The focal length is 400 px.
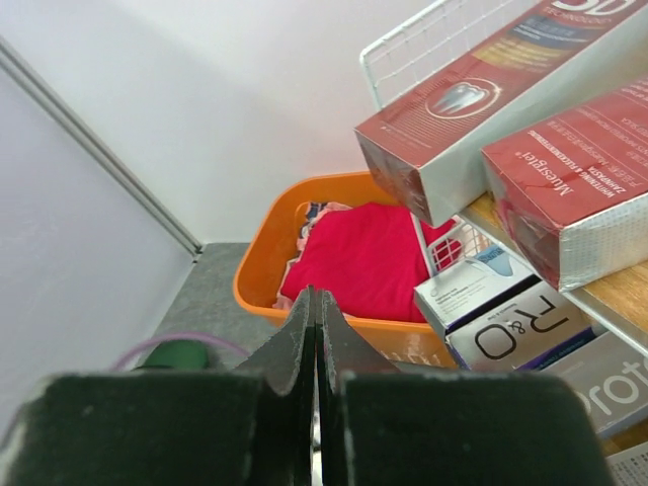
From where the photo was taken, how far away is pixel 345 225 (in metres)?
0.67

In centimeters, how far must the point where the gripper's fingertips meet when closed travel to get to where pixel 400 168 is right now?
7.4

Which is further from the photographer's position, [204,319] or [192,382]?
[204,319]

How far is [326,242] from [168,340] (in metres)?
0.44

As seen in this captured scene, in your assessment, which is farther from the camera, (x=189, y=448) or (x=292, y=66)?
(x=292, y=66)

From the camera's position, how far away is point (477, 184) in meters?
0.18

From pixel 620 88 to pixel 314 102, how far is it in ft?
1.58

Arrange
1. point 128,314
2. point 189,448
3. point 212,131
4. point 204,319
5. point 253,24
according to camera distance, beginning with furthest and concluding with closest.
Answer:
point 128,314 > point 204,319 > point 212,131 > point 253,24 > point 189,448

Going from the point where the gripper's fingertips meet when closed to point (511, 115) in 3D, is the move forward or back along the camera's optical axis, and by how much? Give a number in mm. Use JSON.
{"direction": "forward", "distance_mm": 23}

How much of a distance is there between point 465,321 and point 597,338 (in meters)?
0.08

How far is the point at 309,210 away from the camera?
744 millimetres

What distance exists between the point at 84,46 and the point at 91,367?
0.63 meters

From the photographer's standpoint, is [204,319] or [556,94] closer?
[556,94]

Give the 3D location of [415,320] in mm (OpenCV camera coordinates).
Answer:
(116, 95, 491)

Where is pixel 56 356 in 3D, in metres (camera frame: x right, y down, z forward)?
(-0.527, 0.224, 0.775)

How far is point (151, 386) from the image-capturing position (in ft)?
0.11

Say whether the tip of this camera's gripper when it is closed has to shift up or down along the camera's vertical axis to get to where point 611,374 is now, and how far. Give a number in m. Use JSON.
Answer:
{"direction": "down", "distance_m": 0.057}

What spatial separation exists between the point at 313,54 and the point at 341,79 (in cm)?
5.1

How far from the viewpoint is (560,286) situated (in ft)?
0.47

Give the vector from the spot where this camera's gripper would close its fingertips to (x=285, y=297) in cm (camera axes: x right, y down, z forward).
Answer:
(-6.0, 6.8, 51.1)

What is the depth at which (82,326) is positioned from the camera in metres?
0.82

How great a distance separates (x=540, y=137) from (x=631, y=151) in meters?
0.03

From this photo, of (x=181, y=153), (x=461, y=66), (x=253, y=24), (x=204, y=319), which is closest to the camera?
(x=461, y=66)

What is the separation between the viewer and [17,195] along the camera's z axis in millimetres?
723

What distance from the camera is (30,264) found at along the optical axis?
741 millimetres

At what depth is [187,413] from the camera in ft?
0.10

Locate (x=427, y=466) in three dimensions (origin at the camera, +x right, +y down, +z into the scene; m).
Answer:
(0.008, 0.016, 0.029)
